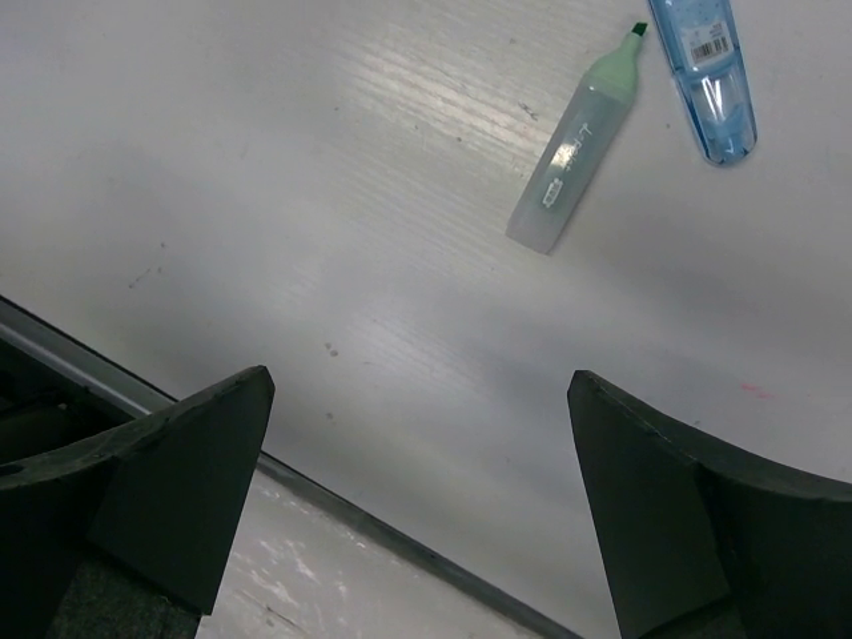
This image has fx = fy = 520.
- Robot self-check: advance 5.4 cm in gripper direction; still short of the pale green highlighter at (575, 144)?
- Yes
- From the jaws, how far left or right is the translucent blue marker at (707, 65), in centimeters?
- My estimate is 11.3 cm to the right.
- Quick one: lateral offset from the jaws to the pale green highlighter at (575, 144), in centimeters?
- Roughly 6.5 cm to the right for the pale green highlighter at (575, 144).
